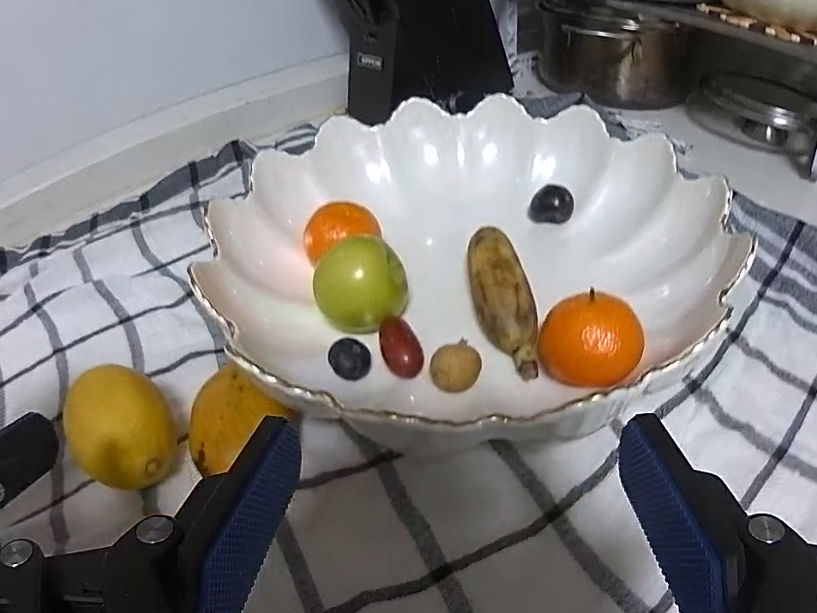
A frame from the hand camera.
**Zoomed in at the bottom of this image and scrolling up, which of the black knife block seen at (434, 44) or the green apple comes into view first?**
the green apple

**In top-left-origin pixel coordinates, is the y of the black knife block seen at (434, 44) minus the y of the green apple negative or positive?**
negative

